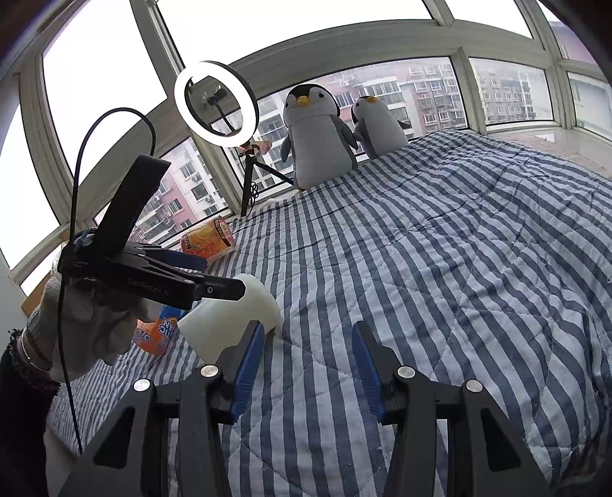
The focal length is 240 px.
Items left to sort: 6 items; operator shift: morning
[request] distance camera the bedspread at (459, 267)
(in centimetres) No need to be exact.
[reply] 21cm
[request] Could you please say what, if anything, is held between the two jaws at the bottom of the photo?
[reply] Nothing, they're empty.
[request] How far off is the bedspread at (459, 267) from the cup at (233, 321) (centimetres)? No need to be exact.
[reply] 24cm
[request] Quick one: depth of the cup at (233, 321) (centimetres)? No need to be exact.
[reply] 21cm
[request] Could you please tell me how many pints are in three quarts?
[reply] Six pints.
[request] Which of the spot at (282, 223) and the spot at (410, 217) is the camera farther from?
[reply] the spot at (282, 223)
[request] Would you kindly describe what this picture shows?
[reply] A gloved hand holds a black gripper device by a pale cup on a striped, quilted bedspread, with two penguin figures and a lit ring light near large windows, and a pair of open gripper jaws in the foreground.
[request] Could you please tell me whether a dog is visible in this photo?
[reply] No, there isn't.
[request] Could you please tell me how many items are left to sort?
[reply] There are 6 items left to sort.
